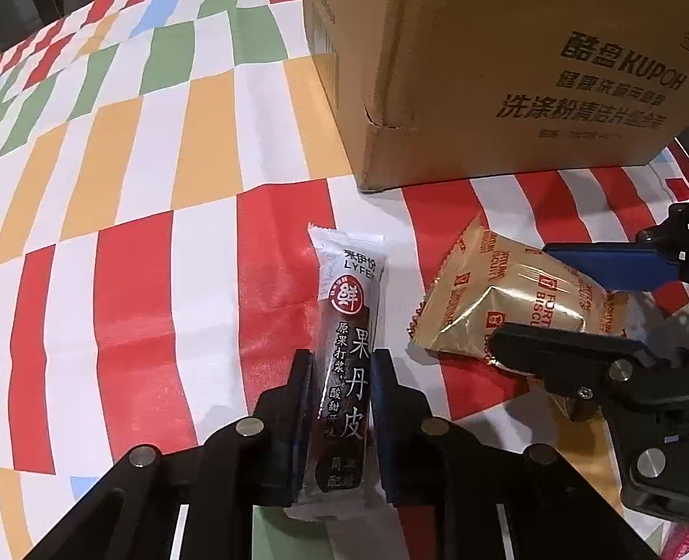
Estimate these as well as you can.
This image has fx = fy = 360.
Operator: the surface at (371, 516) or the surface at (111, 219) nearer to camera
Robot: the surface at (371, 516)
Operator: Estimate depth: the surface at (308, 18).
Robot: 17.5 cm
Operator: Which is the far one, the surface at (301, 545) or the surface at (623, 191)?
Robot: the surface at (623, 191)
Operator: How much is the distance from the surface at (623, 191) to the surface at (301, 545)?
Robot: 25.7 cm
